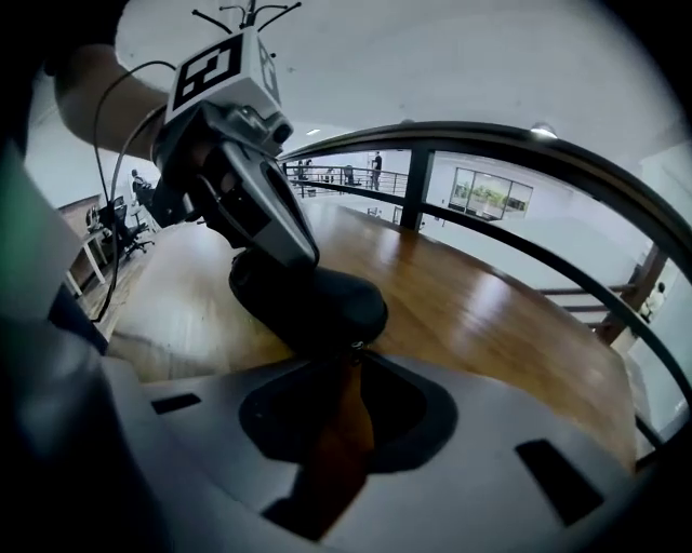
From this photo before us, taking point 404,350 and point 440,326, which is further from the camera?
point 440,326

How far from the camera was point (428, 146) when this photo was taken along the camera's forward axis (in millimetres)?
352

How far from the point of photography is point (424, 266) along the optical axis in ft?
0.830

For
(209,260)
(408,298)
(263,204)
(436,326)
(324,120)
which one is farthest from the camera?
(324,120)

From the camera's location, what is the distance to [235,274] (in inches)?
5.26

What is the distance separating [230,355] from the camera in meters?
0.113

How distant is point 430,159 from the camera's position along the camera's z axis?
37.6cm

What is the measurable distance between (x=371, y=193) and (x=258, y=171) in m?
0.583

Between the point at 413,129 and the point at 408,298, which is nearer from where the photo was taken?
the point at 408,298

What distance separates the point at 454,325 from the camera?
15.3 centimetres

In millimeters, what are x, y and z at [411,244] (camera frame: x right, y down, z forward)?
(127, -54, 326)

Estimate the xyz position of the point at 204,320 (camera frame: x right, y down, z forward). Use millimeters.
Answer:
(-157, 54, 139)

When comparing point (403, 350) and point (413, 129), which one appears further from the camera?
point (413, 129)

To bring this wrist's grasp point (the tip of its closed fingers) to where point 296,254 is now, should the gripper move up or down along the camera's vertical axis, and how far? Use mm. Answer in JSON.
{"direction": "up", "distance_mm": 64}

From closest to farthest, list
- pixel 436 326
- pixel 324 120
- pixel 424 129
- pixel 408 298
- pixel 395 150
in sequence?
pixel 436 326 < pixel 408 298 < pixel 424 129 < pixel 395 150 < pixel 324 120

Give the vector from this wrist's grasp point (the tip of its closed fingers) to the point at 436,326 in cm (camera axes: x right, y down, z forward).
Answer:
(9.5, 0.5, 4.5)

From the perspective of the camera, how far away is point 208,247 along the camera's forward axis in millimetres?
290

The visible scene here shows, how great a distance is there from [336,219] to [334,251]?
0.673 feet

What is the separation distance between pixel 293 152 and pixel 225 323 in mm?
1301

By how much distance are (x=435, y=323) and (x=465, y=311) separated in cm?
5.1

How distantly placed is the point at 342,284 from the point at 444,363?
4.40 inches

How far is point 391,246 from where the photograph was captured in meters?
0.312

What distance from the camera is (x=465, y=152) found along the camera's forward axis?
0.951ft

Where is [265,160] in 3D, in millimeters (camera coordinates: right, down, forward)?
(-72, -94, 114)

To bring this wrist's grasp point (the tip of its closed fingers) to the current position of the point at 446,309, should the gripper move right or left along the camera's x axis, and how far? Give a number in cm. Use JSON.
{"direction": "right", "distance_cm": 11.9}

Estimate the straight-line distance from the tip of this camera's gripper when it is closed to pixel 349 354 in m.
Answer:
0.010

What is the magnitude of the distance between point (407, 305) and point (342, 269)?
0.337 feet
